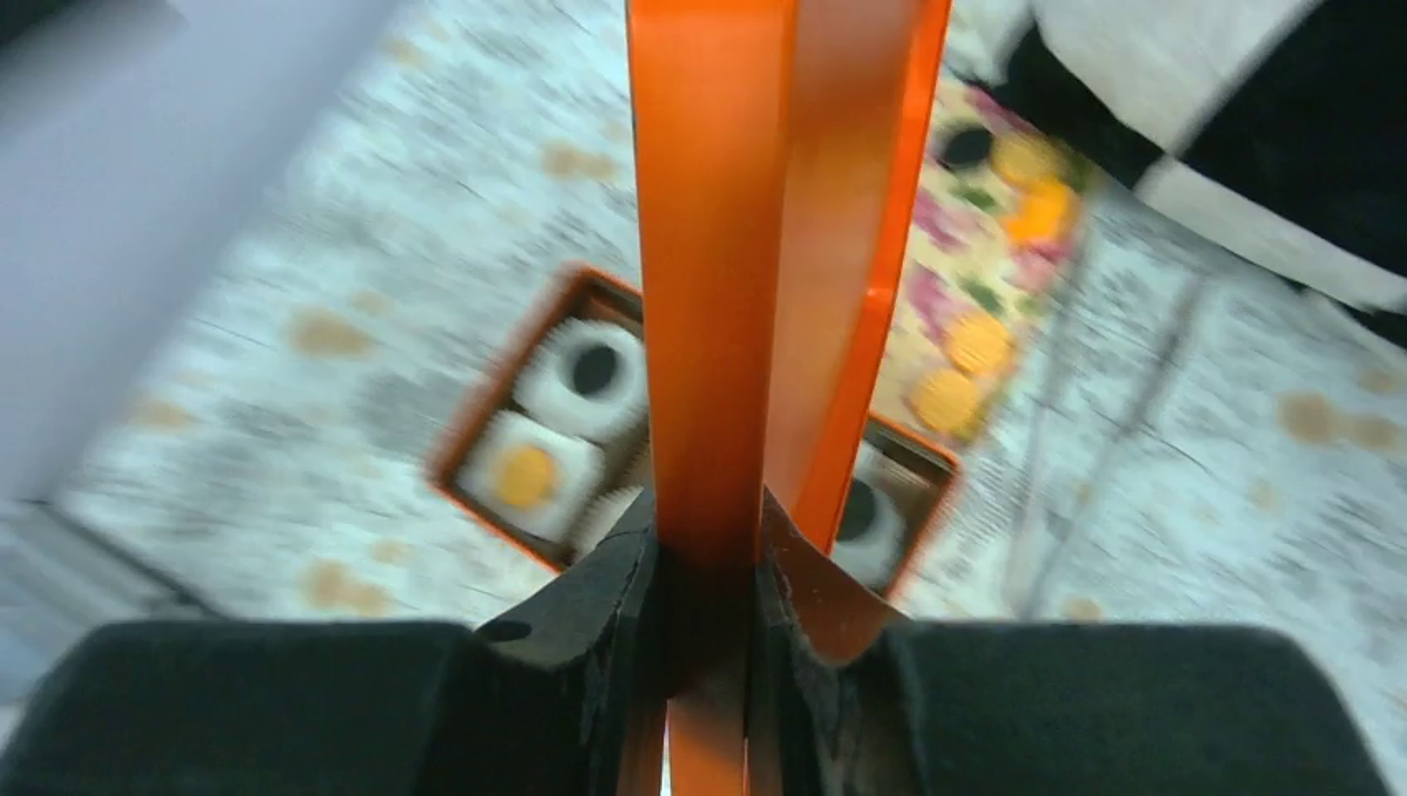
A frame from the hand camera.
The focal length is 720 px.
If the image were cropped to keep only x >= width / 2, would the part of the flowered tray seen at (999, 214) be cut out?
no
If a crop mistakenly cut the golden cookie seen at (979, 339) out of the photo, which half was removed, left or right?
right
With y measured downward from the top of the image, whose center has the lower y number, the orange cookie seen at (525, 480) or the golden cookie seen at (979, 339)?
the golden cookie
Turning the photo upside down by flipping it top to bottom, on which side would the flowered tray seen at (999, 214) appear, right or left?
right
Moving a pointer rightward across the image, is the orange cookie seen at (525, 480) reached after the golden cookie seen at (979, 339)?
no
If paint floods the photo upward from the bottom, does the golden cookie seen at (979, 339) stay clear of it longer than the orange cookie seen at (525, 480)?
yes
